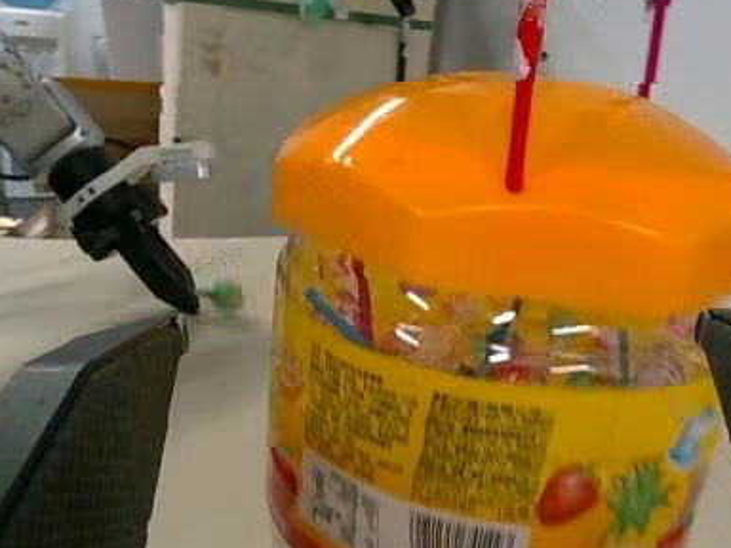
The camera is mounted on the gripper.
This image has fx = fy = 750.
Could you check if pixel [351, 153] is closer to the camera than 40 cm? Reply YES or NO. YES
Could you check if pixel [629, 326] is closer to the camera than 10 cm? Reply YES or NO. NO
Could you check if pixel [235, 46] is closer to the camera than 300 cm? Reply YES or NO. YES
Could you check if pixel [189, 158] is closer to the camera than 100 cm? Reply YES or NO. YES
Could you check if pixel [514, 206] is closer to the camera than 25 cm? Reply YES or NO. YES
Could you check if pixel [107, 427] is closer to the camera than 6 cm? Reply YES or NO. NO
